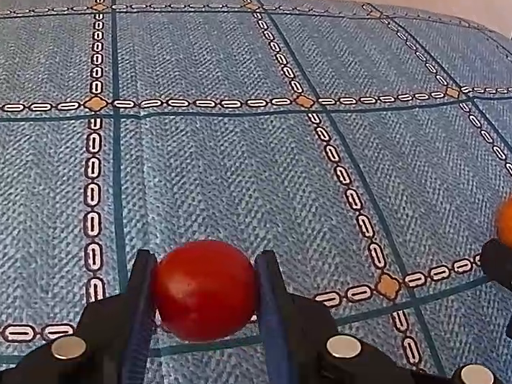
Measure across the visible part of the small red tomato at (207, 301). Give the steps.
Physical size ≈ 2.7 cm
Opposite edges: (192, 240), (217, 340)
Apparent size = √((217 − 192)² + (340 − 240)²) = 103 px
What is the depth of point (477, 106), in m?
0.280
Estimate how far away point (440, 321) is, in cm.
17.0
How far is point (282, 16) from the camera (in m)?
0.351
